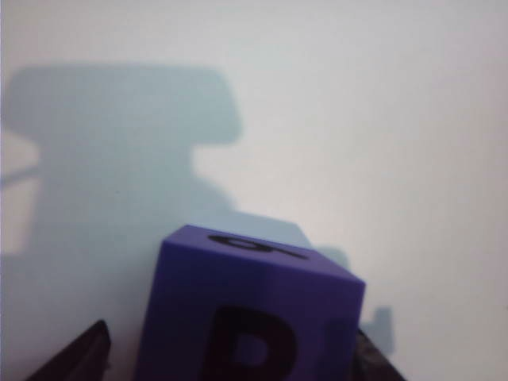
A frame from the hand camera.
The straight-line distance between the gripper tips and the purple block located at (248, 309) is 2 cm.
